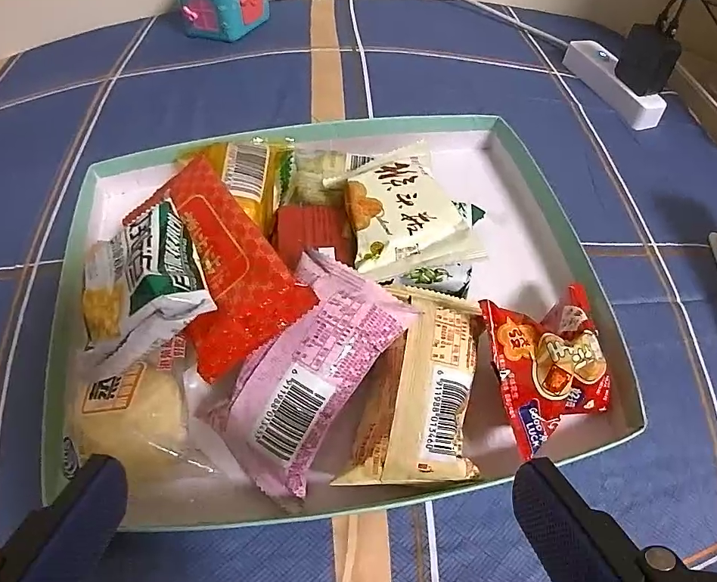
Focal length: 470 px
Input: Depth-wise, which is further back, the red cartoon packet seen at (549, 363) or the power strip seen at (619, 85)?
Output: The power strip is deeper.
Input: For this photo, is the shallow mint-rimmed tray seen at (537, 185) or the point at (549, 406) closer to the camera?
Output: It's the point at (549, 406).
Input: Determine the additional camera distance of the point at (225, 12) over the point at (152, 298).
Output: Depth difference is 221 millimetres.
